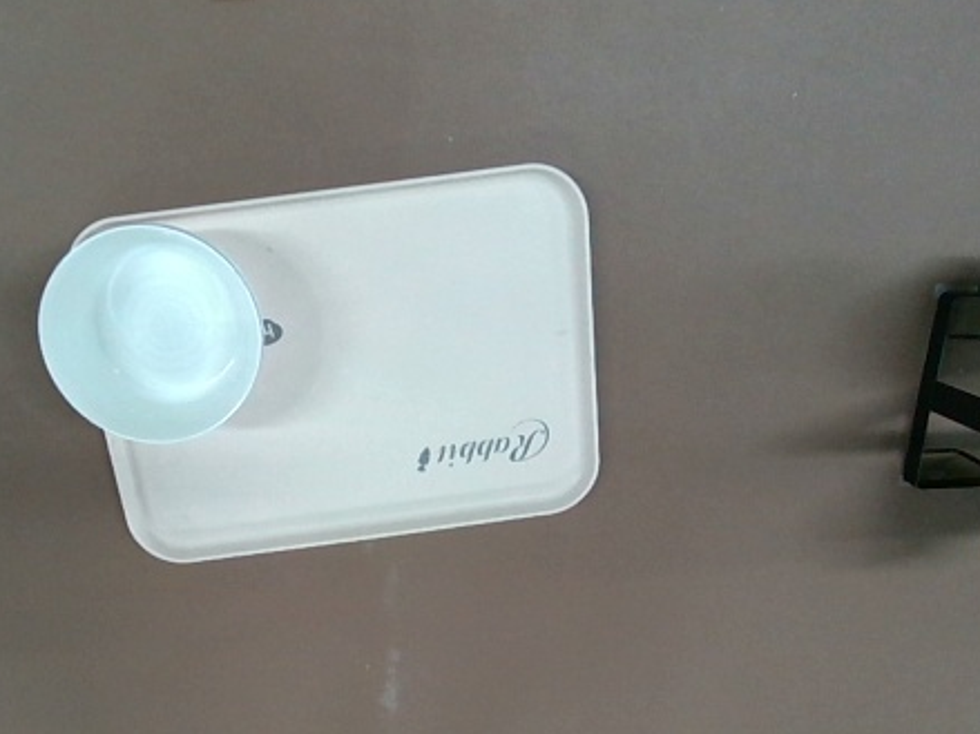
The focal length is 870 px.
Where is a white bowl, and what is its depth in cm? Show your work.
Position in the image: (150, 331)
Endpoints: (39, 333), (262, 333)
Apparent size = 262 - 39 = 223 px
True size ≈ 12.0 cm
Distance from the camera = focal length * true size / apparent size = 870 * 12.0 / 223 = 46.8 cm
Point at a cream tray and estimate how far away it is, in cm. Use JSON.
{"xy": [409, 344], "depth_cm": 53.4}
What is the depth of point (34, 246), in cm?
50.3
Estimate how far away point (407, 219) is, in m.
0.51
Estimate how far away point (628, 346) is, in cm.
54.4
